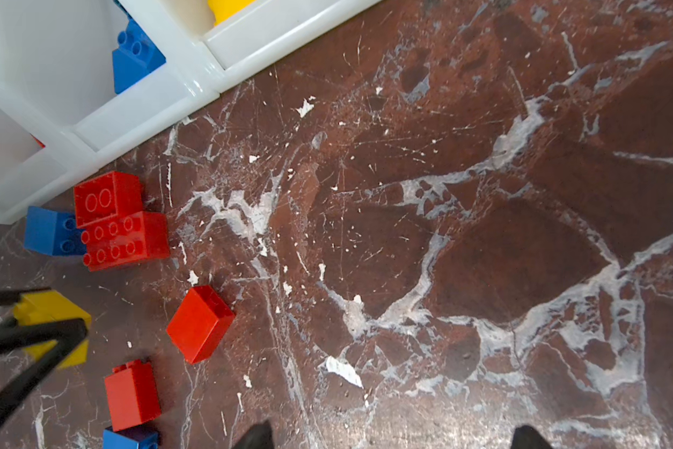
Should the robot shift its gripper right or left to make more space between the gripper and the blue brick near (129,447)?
Right
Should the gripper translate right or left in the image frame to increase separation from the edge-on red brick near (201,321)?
Right
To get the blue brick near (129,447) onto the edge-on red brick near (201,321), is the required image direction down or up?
Up
